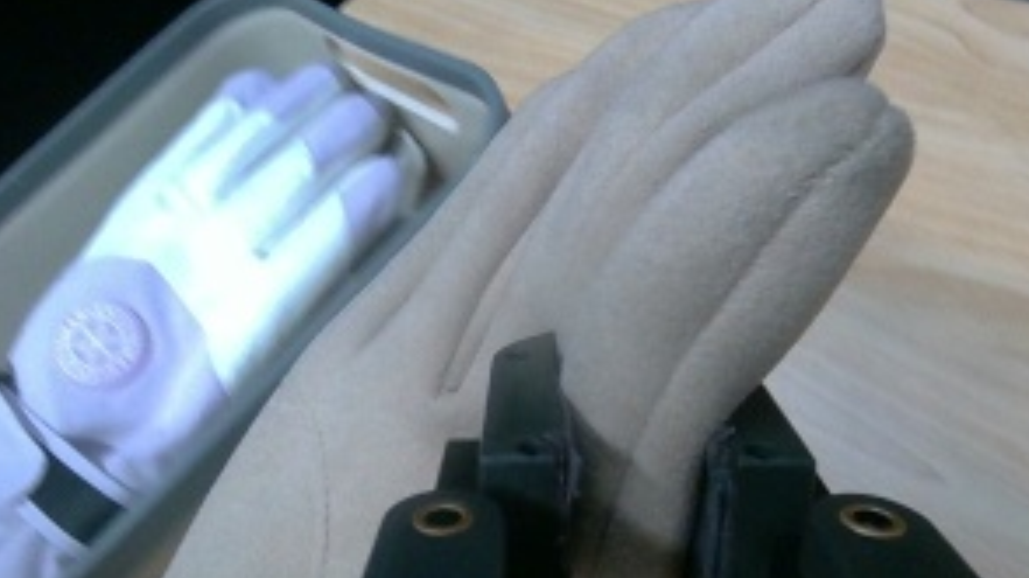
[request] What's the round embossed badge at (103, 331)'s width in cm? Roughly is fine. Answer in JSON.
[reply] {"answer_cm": 3}
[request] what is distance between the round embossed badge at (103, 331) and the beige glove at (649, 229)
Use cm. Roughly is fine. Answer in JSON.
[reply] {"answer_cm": 24}
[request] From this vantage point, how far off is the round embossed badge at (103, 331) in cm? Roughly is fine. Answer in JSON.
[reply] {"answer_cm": 26}
